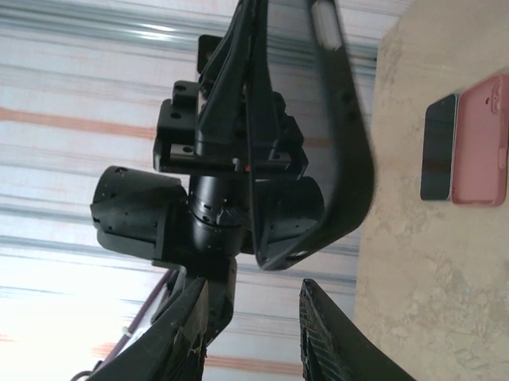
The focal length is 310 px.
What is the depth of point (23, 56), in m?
0.759
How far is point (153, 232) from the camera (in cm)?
26.7
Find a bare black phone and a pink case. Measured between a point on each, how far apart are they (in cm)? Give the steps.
Bare black phone: pixel (439, 147), depth: about 44.1 cm
Pink case: pixel (481, 139), depth: about 37.0 cm
Offset in the image plane: about 0.8 cm
Depth offset = 44.1 - 37.0 = 7.1 cm
Distance = sqrt(offset in the image plane^2 + depth offset^2) = sqrt(0.8^2 + 7.1^2) = 7.1 cm
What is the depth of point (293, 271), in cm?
76.0
